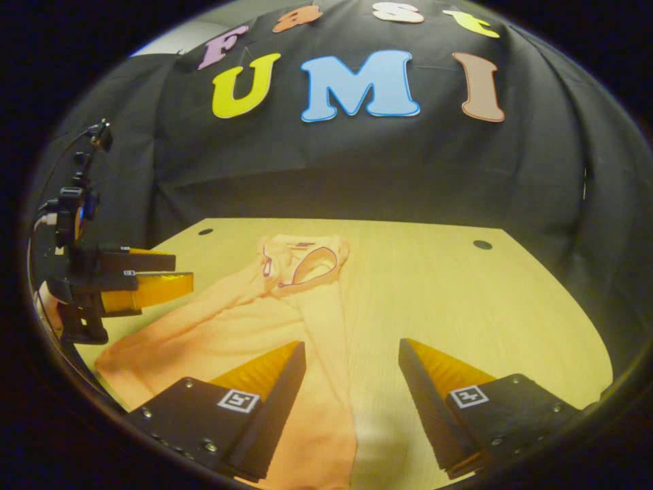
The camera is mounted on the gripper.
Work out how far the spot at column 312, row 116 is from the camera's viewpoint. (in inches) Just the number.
21.6
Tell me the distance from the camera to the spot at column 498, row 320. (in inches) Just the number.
9.1
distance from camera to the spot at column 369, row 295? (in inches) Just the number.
13.1
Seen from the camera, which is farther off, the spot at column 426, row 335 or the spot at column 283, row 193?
spot at column 283, row 193
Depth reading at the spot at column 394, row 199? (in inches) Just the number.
24.0
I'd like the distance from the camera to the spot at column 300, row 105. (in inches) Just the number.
21.3
